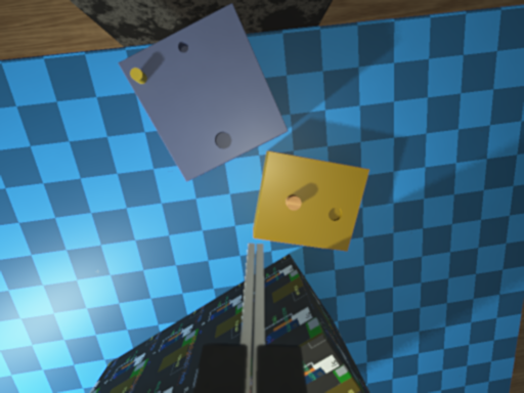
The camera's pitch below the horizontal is 78°.
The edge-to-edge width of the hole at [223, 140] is 0.013 m.
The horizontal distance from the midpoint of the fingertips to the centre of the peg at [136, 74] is 0.130 m.
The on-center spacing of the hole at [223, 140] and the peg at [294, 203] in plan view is 0.083 m.
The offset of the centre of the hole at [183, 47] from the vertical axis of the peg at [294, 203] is 0.146 m.
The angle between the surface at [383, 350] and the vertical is 90°.
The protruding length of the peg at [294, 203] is 0.009 m.
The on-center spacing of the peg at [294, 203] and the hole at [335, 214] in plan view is 0.046 m.
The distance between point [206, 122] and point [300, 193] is 0.106 m.
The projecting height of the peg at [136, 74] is 0.007 m.
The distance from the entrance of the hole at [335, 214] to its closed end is 0.003 m.
